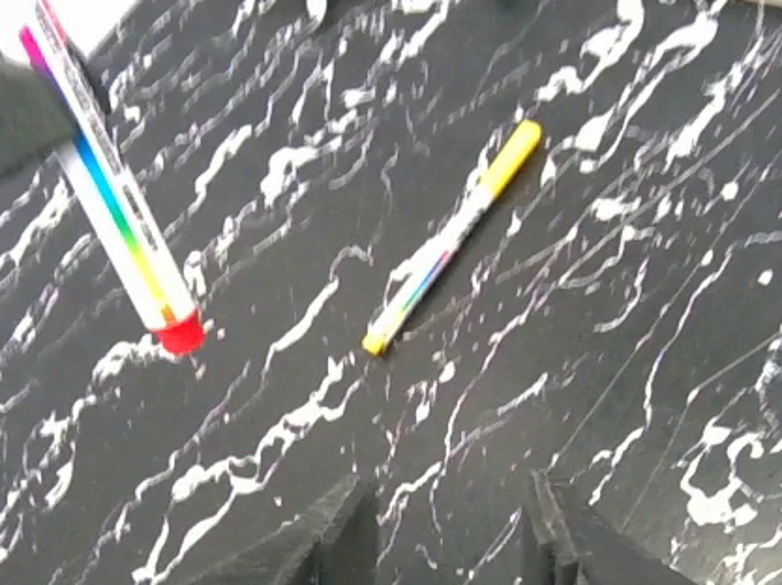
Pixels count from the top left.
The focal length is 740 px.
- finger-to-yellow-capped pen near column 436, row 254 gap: 0.24 m
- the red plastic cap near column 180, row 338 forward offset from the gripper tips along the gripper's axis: 0.02 m
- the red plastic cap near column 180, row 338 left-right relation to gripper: Left
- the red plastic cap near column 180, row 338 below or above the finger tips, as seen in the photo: Above
